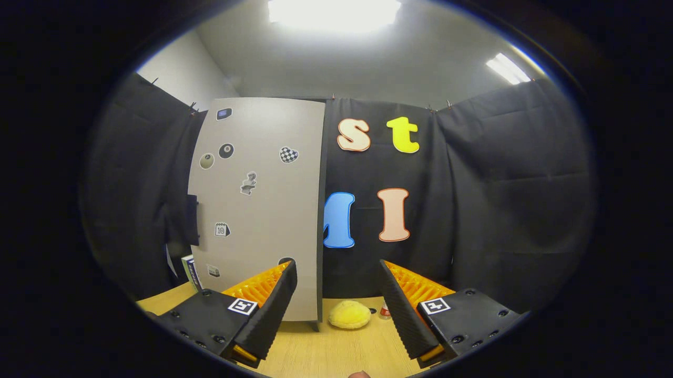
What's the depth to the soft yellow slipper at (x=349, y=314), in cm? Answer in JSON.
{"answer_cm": 46.9}

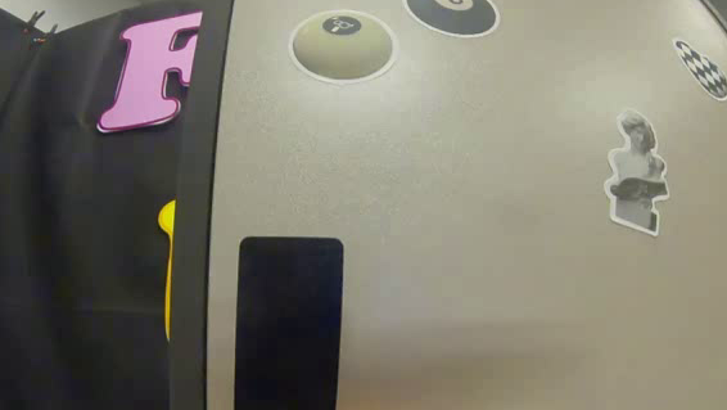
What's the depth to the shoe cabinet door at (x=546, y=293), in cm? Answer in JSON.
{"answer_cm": 14.2}

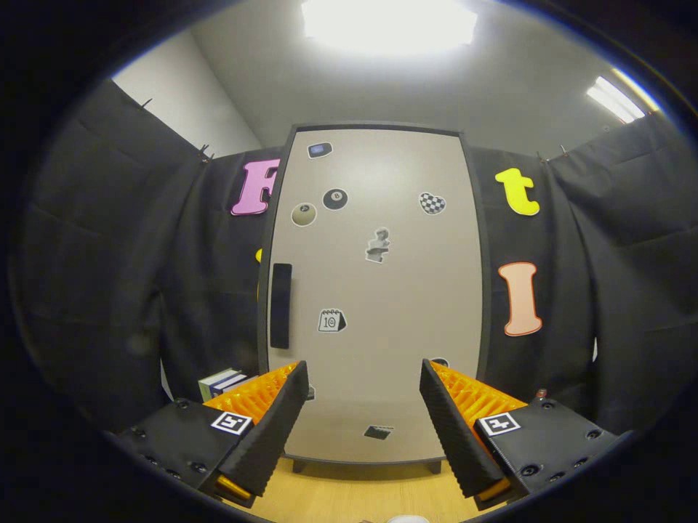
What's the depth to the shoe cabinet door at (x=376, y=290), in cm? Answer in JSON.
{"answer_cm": 34.6}

